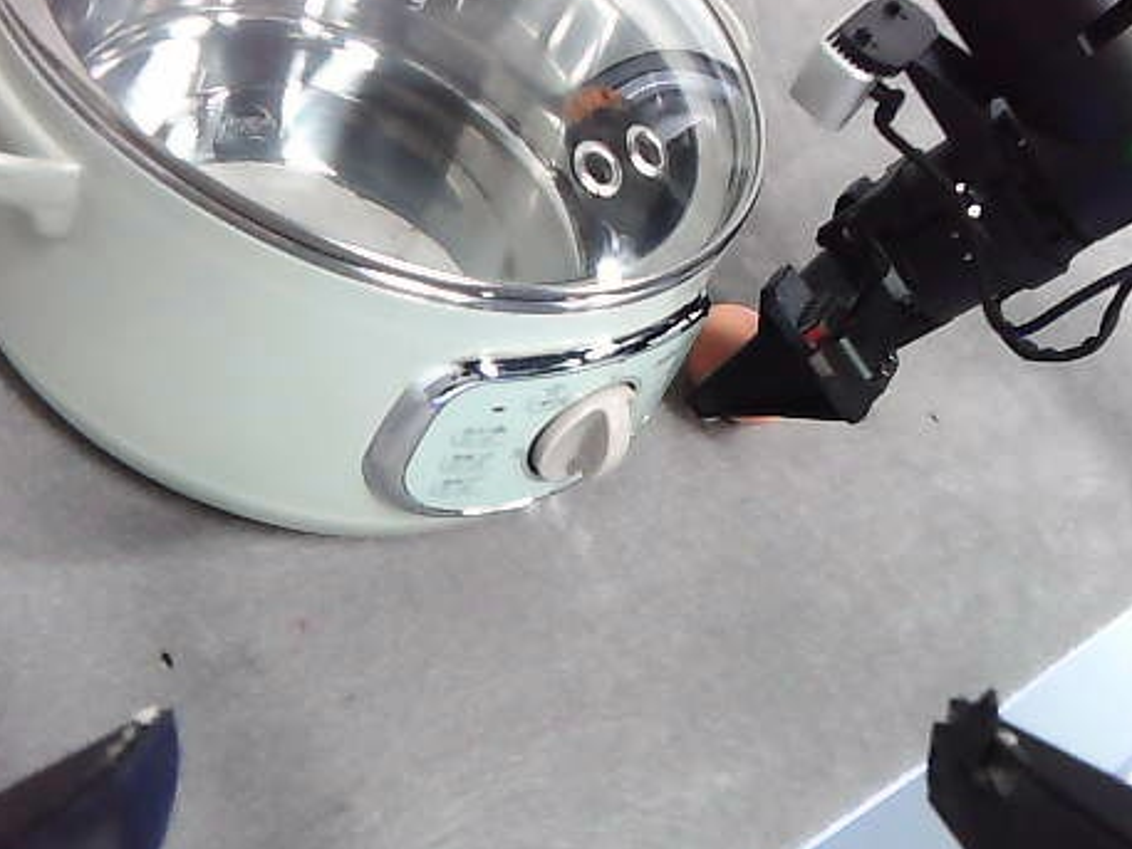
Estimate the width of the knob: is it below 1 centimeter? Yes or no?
No.

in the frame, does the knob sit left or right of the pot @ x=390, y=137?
Right.

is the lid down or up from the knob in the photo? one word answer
Up.

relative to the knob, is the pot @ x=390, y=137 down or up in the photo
Up.

